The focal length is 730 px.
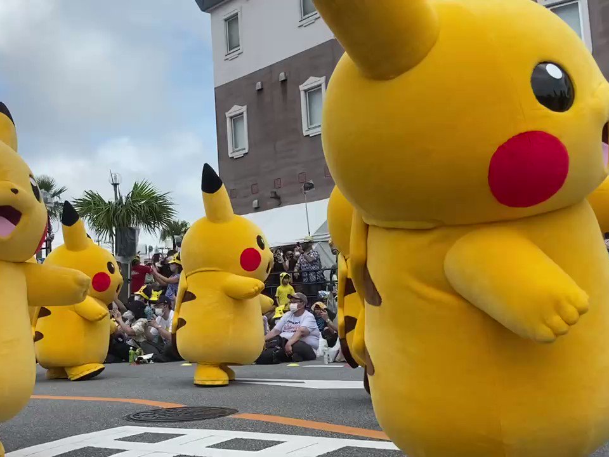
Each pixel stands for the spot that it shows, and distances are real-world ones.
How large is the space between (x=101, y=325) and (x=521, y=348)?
7.69 meters

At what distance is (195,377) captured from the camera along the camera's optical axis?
28.1 ft

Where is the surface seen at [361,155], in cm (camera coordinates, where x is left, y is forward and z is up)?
(-21, 269, 27)

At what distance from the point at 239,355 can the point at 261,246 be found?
1246 mm

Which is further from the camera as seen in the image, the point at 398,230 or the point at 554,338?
the point at 398,230

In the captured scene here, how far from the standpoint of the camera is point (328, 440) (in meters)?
4.87

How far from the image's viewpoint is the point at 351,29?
8.03 feet

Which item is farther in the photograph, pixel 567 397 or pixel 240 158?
pixel 240 158

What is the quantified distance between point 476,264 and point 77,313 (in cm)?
754

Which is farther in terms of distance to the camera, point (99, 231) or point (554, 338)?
point (99, 231)

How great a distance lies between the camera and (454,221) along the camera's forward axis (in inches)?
107

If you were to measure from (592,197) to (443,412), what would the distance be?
1.21 metres

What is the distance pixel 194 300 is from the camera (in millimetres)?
8119

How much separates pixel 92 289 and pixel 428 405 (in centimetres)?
723

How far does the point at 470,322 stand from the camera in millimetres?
2700

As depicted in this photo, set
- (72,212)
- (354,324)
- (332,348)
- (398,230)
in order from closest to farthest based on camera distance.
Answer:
(398,230) < (354,324) < (72,212) < (332,348)

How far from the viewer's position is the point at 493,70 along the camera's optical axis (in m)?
2.59

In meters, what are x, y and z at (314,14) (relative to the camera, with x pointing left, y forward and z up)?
(-0.28, 21.16, 6.19)

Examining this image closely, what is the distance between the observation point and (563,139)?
259 centimetres

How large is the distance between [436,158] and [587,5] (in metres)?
16.3

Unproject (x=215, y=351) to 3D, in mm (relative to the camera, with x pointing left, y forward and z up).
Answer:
(990, 8075, -1370)

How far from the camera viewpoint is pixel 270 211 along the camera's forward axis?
20.7 meters

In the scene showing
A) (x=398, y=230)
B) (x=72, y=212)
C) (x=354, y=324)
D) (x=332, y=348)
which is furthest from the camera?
(x=332, y=348)
